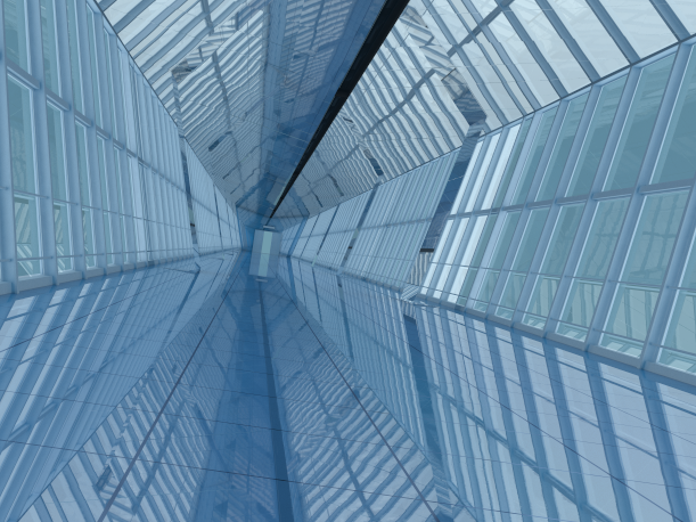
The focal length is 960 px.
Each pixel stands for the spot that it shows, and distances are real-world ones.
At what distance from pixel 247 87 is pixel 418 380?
14.1m

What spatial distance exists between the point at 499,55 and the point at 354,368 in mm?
8211

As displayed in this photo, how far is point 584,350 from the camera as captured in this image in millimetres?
14431

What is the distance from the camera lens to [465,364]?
9547mm

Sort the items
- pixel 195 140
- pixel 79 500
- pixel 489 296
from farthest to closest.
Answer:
pixel 195 140, pixel 489 296, pixel 79 500

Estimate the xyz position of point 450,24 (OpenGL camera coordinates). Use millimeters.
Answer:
(1328, 2866, -12143)

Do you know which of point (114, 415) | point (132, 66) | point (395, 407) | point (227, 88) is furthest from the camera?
point (132, 66)

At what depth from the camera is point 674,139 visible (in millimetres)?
33730

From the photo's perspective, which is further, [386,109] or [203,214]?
[203,214]

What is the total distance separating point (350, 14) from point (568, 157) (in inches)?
307

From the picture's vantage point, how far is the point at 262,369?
6830mm

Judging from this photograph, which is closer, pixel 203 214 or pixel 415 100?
pixel 415 100

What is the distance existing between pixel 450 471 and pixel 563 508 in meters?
0.52

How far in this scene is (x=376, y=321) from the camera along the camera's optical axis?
1398cm

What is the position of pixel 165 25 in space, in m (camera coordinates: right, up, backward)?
(-3.25, 3.97, -16.88)

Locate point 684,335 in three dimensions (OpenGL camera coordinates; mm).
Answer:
(9848, -1943, -31338)

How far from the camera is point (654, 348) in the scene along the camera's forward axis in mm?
12492

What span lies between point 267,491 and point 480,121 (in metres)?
20.7

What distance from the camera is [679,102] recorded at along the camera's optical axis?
34543 mm

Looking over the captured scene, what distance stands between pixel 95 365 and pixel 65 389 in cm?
93

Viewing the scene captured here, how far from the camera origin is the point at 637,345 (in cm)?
3097

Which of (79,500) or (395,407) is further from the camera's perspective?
(395,407)

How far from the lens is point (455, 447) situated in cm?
504
